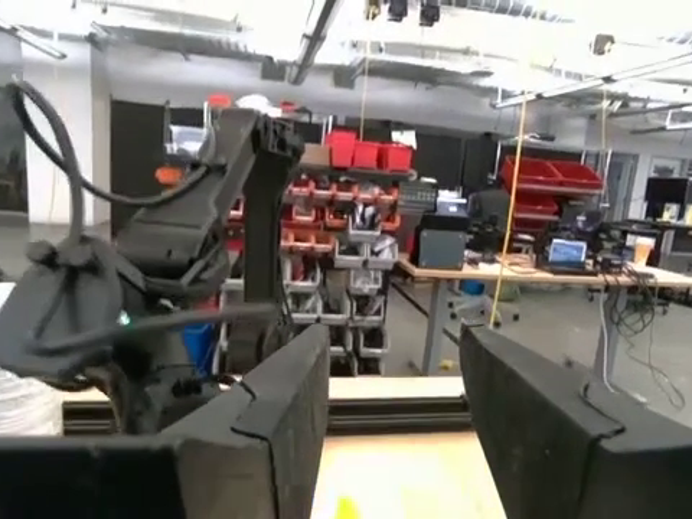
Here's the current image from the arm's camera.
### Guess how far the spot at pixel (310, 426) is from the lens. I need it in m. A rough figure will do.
0.08 metres

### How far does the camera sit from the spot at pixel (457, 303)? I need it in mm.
4165 millimetres

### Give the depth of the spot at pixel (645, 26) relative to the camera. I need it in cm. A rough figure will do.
402 centimetres

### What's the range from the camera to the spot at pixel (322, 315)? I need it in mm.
2323 millimetres

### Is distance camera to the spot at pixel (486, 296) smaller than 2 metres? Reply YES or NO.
NO

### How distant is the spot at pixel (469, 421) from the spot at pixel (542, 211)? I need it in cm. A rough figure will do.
449 centimetres

